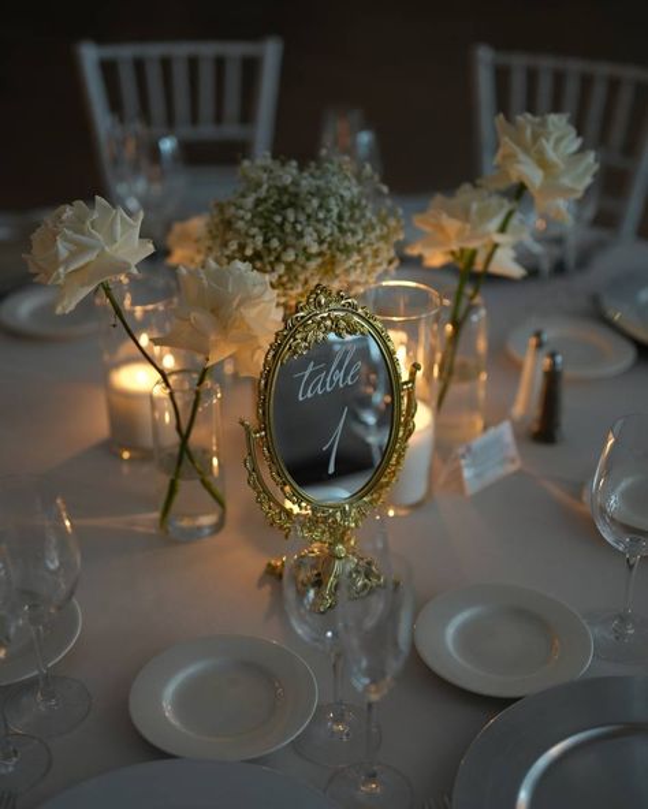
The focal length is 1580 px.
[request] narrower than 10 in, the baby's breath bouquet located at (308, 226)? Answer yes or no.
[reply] yes
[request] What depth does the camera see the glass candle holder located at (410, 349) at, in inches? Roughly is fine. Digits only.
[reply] 62
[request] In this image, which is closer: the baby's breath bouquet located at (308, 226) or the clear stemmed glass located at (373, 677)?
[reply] clear stemmed glass
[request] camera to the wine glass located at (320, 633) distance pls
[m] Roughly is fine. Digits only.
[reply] 1.31
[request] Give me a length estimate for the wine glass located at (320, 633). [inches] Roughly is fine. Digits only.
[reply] 8
